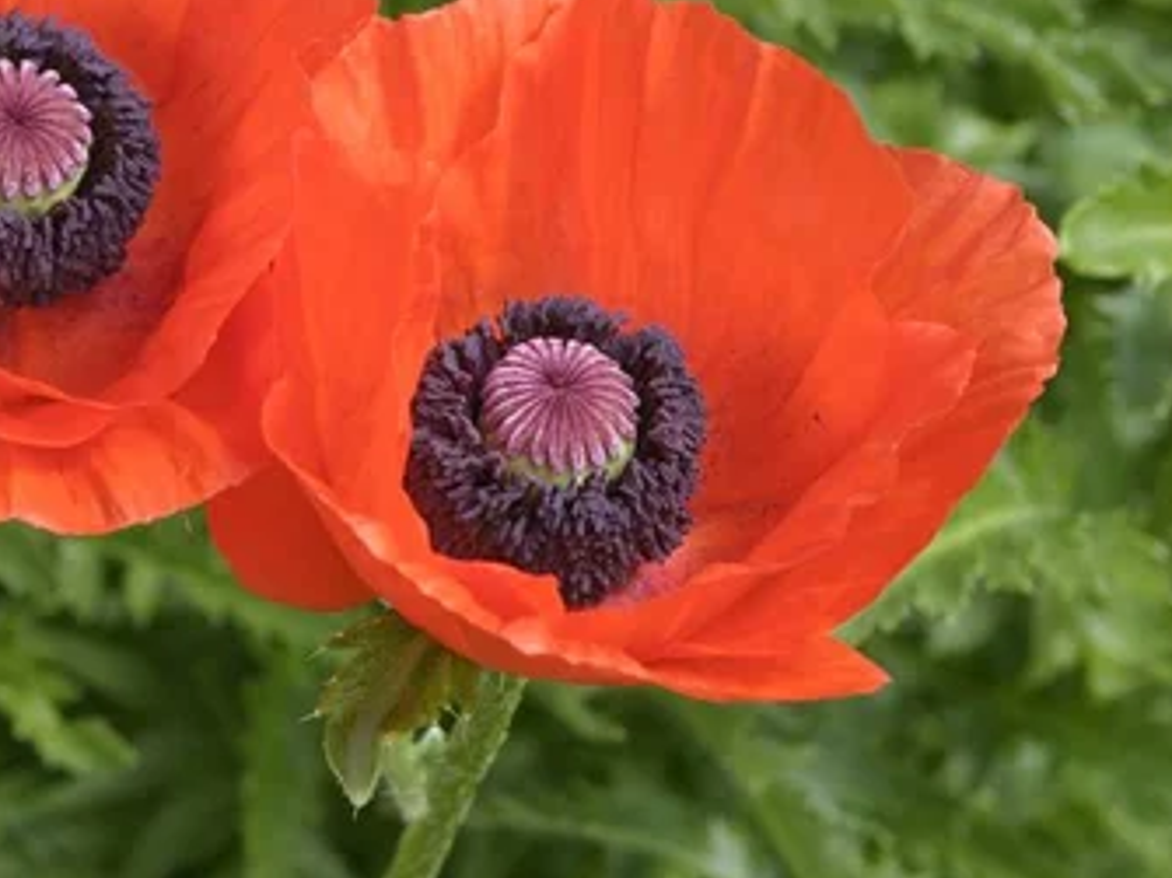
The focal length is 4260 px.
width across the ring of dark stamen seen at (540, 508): 4.0 cm
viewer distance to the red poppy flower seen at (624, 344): 59.3 cm
